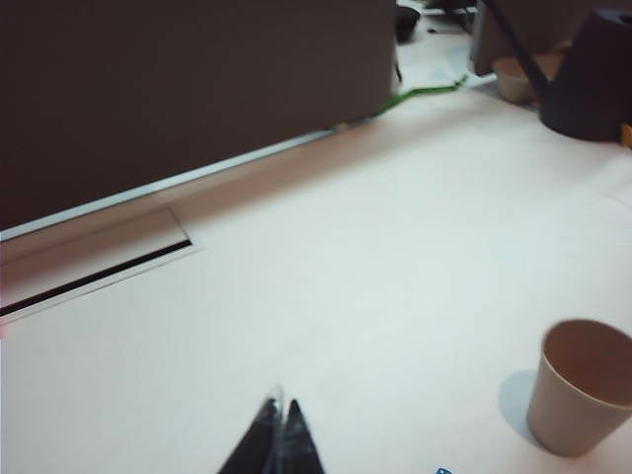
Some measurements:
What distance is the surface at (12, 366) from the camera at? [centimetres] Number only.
43.0
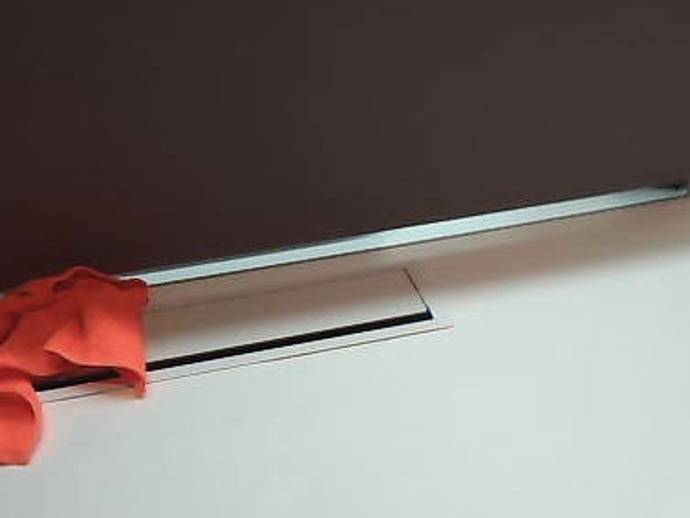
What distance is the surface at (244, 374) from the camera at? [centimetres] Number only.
59.8
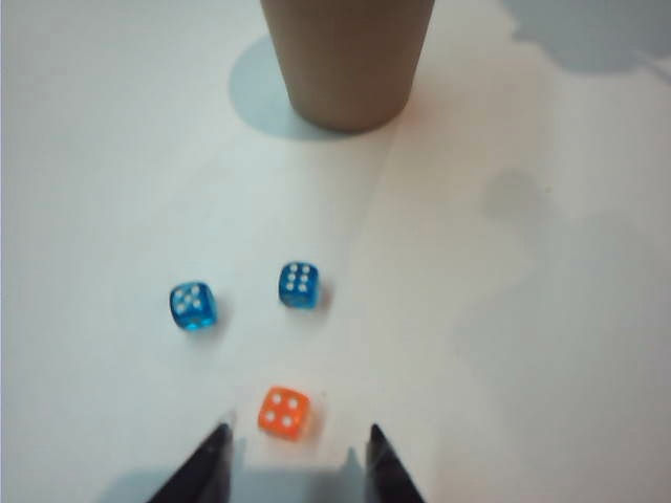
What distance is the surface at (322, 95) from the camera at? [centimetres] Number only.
17.9
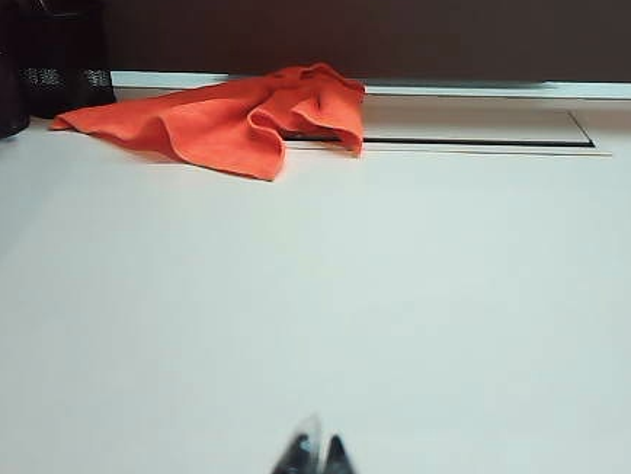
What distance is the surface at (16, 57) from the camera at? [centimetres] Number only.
62.1
